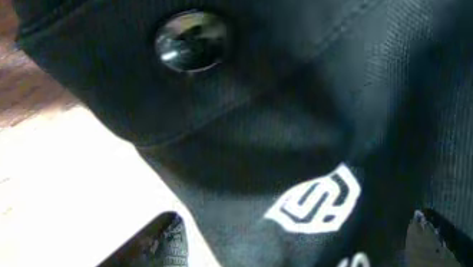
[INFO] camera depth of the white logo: 0.10 meters
